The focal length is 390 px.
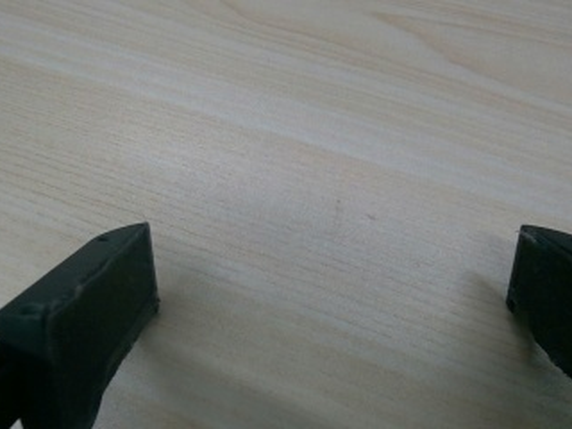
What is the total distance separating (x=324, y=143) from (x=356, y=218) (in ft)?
0.09

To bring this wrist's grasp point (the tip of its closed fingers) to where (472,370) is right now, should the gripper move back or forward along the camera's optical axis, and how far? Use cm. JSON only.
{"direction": "back", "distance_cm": 2.0}

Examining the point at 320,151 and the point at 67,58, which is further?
the point at 67,58

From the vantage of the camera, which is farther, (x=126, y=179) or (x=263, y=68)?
(x=263, y=68)

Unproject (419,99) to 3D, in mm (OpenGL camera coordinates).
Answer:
(46, 39, -131)

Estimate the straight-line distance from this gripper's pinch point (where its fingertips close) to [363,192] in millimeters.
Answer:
17

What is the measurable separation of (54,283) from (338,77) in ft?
0.36

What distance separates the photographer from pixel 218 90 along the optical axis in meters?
0.14

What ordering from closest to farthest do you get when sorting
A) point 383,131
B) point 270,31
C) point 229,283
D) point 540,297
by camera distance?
point 540,297 → point 229,283 → point 383,131 → point 270,31

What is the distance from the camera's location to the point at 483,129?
0.12 metres

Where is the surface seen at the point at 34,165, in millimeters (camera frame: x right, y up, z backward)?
(-77, 15, -122)

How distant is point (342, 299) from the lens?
0.10 meters

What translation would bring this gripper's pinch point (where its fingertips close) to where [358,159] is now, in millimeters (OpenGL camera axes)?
(10, 23, -8)

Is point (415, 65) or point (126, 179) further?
point (415, 65)

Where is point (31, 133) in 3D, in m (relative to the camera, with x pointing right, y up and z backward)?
(-0.082, 0.026, -0.127)

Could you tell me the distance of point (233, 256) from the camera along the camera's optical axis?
0.11 m

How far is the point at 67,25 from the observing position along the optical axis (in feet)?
0.50

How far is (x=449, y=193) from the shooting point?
114mm

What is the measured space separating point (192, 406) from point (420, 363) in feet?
0.18

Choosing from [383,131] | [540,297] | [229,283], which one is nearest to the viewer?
[540,297]

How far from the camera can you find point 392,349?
0.310ft

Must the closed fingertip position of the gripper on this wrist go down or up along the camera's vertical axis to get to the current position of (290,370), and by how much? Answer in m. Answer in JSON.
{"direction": "down", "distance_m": 0.031}

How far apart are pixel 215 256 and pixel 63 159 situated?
0.06m

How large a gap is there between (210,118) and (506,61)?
4.29 inches

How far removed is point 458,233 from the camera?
4.25 inches

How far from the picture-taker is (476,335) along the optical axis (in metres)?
0.10

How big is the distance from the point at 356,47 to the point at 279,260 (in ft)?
0.29
